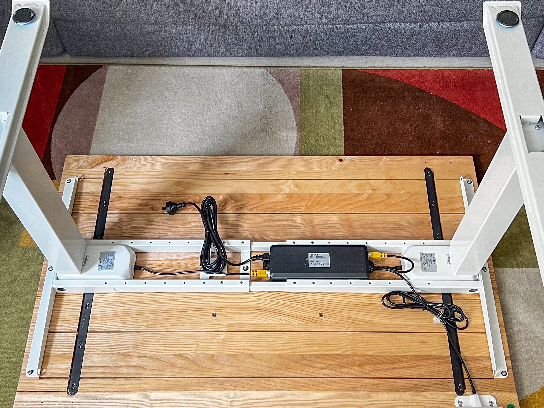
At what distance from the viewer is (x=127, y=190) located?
4.97 ft

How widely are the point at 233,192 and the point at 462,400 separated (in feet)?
2.68

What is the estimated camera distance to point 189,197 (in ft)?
4.95

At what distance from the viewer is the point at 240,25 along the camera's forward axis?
6.03 ft

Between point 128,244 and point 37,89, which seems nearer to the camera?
point 128,244

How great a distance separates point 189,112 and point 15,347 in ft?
3.16

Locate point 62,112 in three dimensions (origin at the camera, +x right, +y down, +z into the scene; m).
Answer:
(-0.77, -0.33, 1.86)

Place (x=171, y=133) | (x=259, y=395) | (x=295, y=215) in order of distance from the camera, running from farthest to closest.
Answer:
(x=171, y=133) → (x=295, y=215) → (x=259, y=395)

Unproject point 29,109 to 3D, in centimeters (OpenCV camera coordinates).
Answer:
(-89, -34, 185)

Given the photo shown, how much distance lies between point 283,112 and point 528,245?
0.94m

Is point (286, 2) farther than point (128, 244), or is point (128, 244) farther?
point (286, 2)

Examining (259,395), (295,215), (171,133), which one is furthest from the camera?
(171,133)

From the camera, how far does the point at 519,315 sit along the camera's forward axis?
152 centimetres

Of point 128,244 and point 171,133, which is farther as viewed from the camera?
point 171,133

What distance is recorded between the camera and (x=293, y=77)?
6.43 ft

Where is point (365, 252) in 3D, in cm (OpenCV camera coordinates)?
(25, 13, 134)

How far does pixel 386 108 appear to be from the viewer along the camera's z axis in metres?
1.88

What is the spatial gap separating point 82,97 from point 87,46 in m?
0.20

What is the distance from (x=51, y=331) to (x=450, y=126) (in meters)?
1.45

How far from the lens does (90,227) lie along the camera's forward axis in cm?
145

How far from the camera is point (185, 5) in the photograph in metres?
1.74

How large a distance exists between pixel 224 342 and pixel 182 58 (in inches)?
47.0

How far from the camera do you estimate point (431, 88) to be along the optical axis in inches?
75.8
